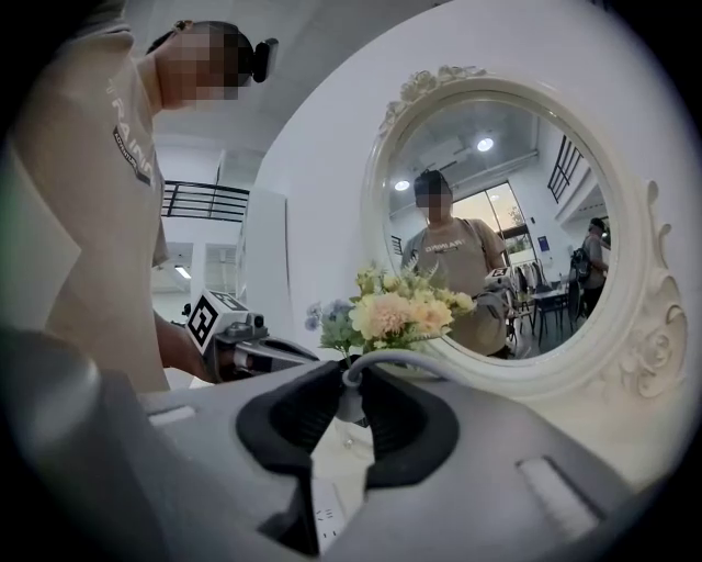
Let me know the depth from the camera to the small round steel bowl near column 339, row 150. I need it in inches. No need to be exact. not in the image
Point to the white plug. column 347, row 404
